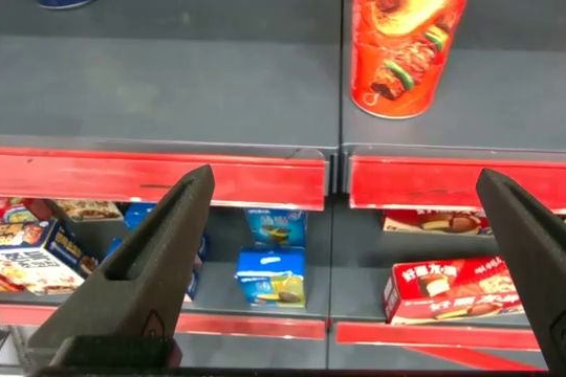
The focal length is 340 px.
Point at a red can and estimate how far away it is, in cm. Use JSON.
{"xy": [403, 52], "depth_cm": 22.1}
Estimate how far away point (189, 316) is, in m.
0.580
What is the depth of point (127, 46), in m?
0.330
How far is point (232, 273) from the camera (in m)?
0.608
